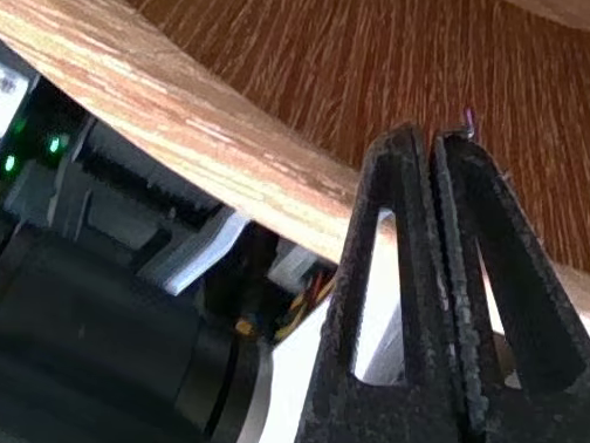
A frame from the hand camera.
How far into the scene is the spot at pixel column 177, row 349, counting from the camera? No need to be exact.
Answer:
38 centimeters
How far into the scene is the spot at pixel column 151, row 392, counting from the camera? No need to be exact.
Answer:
35 centimeters
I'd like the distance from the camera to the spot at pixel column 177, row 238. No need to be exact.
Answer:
64 centimeters
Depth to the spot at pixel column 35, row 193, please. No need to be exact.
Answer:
67 centimeters
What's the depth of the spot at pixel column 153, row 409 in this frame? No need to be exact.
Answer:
33 centimeters
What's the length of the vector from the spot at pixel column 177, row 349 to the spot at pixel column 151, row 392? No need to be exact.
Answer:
4 centimeters
